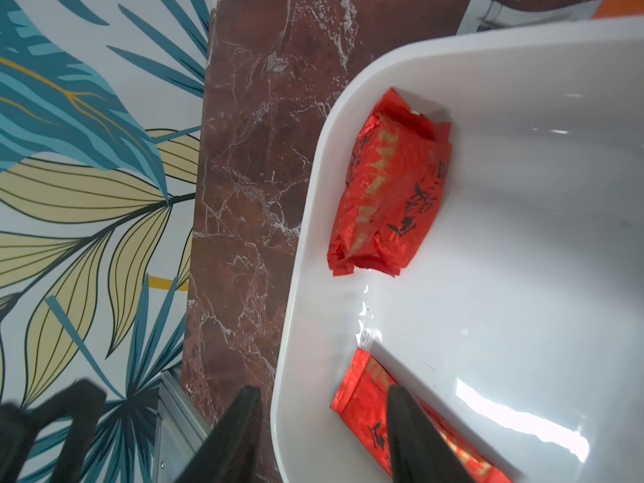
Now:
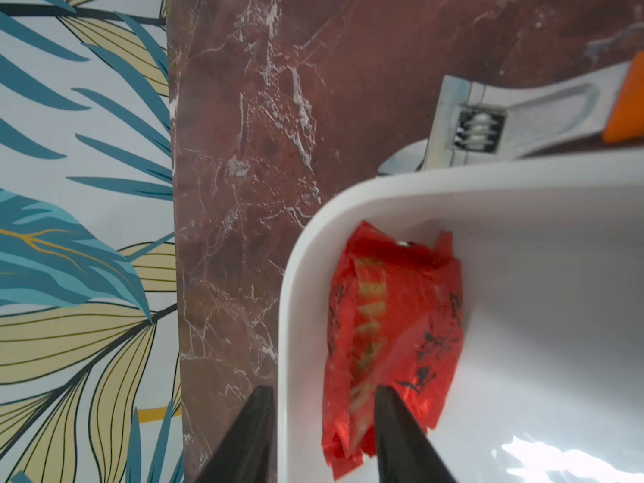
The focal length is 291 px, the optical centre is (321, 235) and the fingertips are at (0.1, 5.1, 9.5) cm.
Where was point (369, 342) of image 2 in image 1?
[379, 176]
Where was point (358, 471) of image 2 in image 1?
[350, 278]
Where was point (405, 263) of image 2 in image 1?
[413, 130]
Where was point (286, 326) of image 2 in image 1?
[320, 164]
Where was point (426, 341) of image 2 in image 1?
[415, 194]
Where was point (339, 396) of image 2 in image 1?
[349, 213]
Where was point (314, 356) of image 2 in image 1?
[332, 195]
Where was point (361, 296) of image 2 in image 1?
[379, 140]
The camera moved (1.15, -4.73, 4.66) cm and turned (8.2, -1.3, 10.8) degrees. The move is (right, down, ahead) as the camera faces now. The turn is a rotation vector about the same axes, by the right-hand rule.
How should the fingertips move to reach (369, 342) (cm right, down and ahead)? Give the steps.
In image 1: (379, 176)
Lens distortion: small, but non-square pixels can throw off triangulation
Depth by eye ≈ 10.2 cm
Right of the camera ≈ 1.7 cm
Down from the camera ≈ 3.5 cm
From the fingertips = (right, down, depth) - fingertips = (1.7, 3.5, 10.2) - (0.1, 5.1, 9.5) = (1.6, -1.6, 0.7) cm
If I closed now, would that point be between the fingertips? maybe
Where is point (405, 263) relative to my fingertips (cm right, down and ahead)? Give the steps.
In image 1: (413, 130)
Lens distortion: small, but non-square pixels can throw off triangulation
Depth by eye ≈ 10.9 cm
Right of the camera = (x - centre x) × depth / focal length = (405 - 321) × 10.9 / 291 = 3.1 cm
Down from the camera = (y - centre y) × depth / focal length = (263 - 235) × 10.9 / 291 = 1.0 cm
From the fingertips = (right, down, depth) - fingertips = (3.1, 1.0, 10.9) - (0.1, 5.1, 9.5) = (3.0, -4.1, 1.4) cm
If I closed now, would that point be between the fingertips? no
